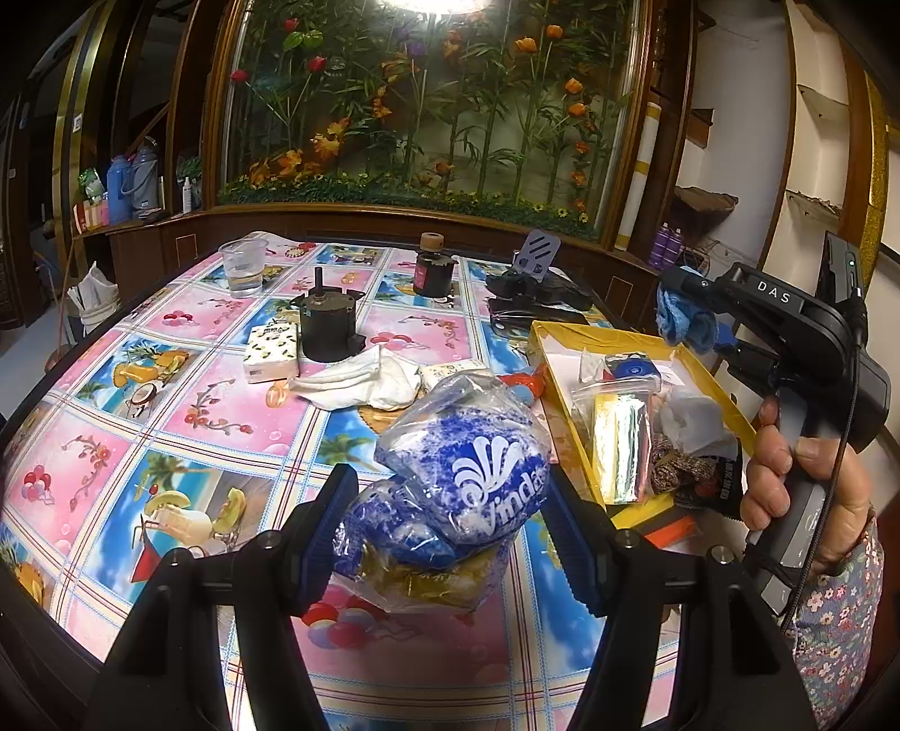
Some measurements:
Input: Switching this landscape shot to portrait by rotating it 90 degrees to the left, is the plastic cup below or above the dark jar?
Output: below
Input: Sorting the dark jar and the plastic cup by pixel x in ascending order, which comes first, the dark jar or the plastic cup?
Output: the plastic cup
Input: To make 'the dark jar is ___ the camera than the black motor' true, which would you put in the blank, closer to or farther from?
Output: farther from
